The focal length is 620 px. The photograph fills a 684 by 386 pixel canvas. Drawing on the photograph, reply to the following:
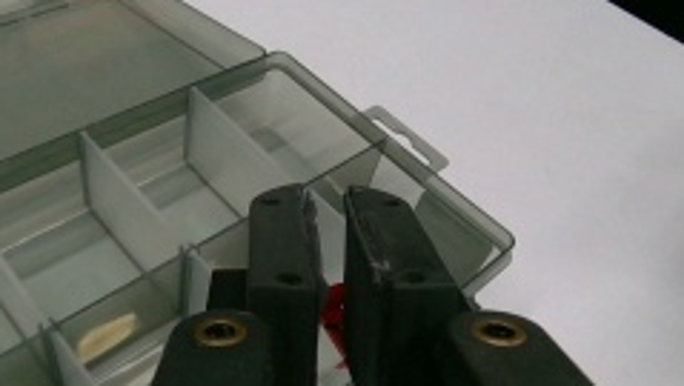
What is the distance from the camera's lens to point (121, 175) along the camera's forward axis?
0.672 feet

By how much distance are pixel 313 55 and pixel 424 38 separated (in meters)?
0.078

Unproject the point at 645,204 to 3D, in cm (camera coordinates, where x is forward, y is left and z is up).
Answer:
(32.8, -15.2, -0.7)

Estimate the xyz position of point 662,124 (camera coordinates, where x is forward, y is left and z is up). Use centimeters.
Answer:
(38.3, -18.6, 3.9)

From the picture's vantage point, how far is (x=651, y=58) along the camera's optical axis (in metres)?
0.438

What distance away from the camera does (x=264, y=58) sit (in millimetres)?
270

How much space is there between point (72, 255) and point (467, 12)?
0.998ft

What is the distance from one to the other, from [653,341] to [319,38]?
229 millimetres

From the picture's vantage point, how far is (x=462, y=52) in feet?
1.271

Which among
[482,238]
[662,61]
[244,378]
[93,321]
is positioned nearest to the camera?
[244,378]

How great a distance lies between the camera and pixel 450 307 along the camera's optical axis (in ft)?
0.262

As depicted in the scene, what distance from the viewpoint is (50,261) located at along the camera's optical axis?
0.221 meters

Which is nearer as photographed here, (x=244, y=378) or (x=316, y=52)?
(x=244, y=378)

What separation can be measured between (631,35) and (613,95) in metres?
0.084

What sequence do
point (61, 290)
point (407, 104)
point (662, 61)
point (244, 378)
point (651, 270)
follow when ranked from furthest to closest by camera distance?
point (662, 61) → point (407, 104) → point (651, 270) → point (61, 290) → point (244, 378)

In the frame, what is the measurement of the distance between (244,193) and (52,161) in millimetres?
73

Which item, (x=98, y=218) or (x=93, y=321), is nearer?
(x=93, y=321)

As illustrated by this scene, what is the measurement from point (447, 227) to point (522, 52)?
0.199 meters

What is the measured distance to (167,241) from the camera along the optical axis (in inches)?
7.86

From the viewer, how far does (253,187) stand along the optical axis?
9.56 inches

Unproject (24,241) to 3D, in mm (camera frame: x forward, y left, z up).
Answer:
(224, 120, -18)

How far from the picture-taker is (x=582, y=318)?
26.6cm

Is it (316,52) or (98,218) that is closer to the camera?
(98,218)
